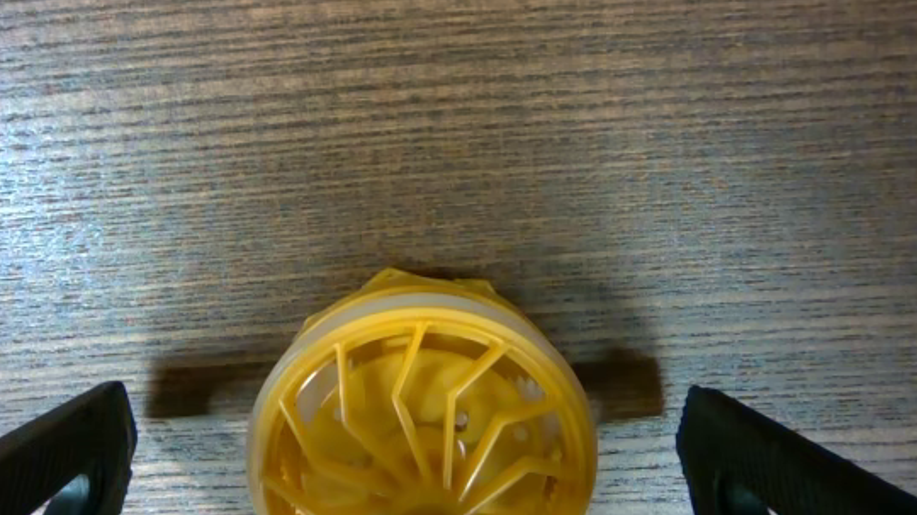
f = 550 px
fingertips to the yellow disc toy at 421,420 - 0.6 inches.
